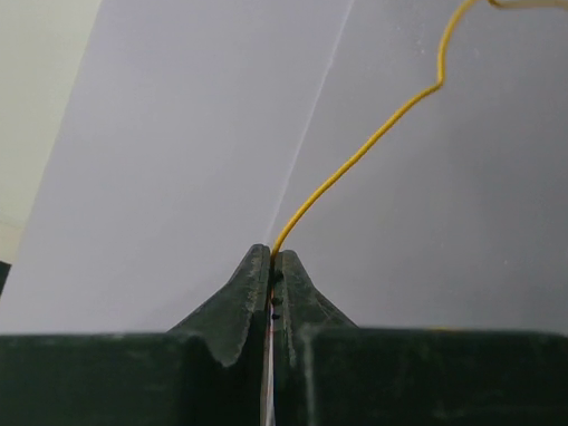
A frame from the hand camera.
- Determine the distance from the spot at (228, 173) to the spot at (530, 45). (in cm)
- 48.8cm
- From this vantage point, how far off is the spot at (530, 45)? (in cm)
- 70.8cm
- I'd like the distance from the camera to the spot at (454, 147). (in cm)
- 71.7cm
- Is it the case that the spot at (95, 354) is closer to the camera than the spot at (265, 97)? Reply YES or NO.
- YES
